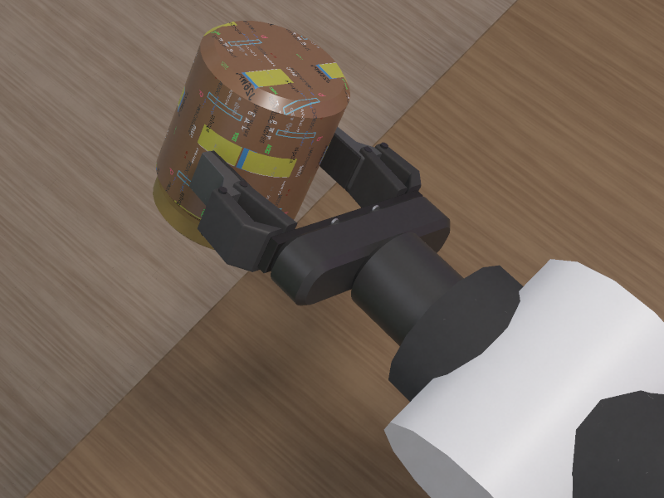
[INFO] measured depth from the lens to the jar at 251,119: 720 mm
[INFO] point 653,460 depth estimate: 610 mm
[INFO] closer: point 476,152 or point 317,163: point 317,163
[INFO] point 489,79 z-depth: 1043 mm
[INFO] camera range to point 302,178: 759 mm
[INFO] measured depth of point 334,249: 699 mm
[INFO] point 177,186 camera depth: 761 mm
